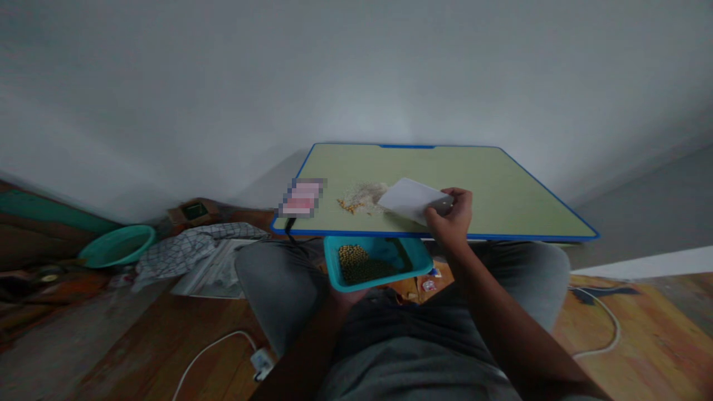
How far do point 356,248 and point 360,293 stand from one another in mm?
123

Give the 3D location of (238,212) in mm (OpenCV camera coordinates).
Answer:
(-885, 104, 1242)

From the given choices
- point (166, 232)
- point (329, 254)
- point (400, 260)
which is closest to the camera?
point (329, 254)

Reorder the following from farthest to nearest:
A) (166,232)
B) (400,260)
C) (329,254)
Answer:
(166,232)
(400,260)
(329,254)

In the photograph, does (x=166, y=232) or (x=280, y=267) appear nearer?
(x=280, y=267)

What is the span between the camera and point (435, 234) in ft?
0.946

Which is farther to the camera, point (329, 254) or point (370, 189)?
point (370, 189)

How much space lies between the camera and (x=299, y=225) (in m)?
0.344

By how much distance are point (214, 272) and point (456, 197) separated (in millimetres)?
1067

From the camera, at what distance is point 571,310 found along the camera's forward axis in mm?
757

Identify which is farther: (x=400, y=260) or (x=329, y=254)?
(x=400, y=260)

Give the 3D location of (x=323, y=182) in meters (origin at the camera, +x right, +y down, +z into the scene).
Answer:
(-0.100, -0.065, 0.436)

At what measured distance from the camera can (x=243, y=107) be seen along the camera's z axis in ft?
2.202

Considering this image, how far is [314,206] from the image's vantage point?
37.3cm

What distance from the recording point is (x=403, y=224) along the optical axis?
355 mm

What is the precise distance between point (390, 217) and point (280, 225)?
21.8 cm

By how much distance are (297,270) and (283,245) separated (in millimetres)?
105

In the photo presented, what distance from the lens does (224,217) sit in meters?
1.122

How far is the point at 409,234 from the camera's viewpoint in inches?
13.78

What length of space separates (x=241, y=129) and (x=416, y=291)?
48.70 inches

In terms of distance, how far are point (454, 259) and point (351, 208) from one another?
0.220m

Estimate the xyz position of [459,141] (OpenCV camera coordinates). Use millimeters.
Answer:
(296, -247, 540)

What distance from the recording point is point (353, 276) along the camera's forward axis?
1.227ft
